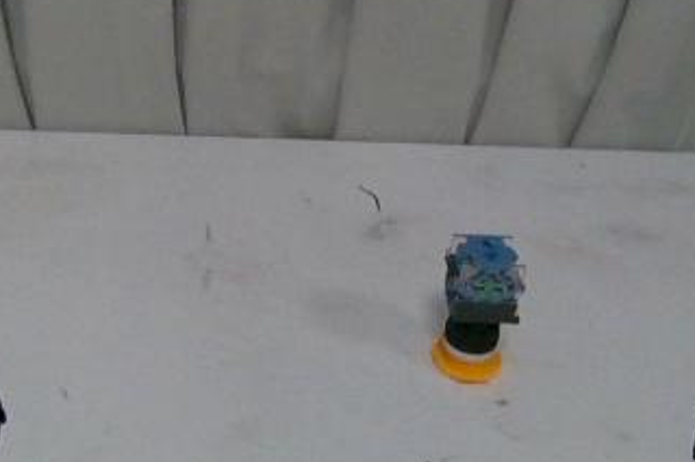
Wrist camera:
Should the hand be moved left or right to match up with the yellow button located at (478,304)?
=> right
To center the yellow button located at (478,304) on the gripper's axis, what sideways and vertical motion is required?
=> right 10.4 cm, down 20.3 cm
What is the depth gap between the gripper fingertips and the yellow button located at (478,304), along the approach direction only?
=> 27.7 cm
